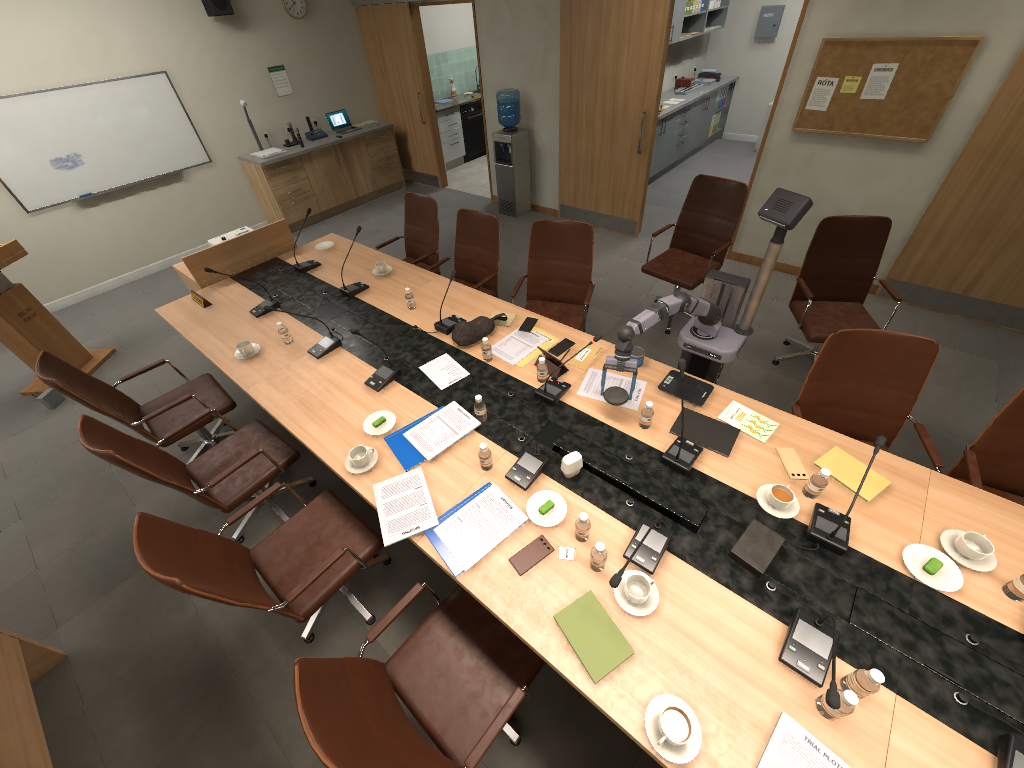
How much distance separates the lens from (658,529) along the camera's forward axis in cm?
148.9

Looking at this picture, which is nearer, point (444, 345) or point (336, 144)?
point (444, 345)

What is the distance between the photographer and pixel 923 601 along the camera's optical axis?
131.2cm

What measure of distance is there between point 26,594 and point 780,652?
361.1cm

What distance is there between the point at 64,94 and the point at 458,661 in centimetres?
608.5

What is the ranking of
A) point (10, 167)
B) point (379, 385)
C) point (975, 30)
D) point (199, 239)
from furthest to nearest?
1. point (199, 239)
2. point (10, 167)
3. point (975, 30)
4. point (379, 385)

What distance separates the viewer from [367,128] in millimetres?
5896

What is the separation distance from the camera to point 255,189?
5480 millimetres

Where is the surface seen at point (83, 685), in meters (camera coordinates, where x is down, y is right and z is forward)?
(1.404, -1.996, 1.959)

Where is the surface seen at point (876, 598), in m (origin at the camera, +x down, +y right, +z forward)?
(0.677, 1.150, 1.327)

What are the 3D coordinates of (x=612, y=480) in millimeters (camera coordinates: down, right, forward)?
(411, 428, 1792)

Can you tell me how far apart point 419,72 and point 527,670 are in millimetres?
6617

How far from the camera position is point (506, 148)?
511.6 cm

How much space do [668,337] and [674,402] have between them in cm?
170.6

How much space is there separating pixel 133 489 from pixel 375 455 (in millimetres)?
2116

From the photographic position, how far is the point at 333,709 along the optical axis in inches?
45.75

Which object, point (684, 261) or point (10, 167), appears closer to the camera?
point (684, 261)

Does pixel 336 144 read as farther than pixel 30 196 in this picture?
Yes

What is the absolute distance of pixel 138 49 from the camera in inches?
168.29

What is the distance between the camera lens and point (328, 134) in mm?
5789

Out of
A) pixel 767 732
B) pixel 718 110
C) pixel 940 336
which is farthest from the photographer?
pixel 718 110

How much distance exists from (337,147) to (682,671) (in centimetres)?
655.4

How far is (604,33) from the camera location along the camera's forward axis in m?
3.916
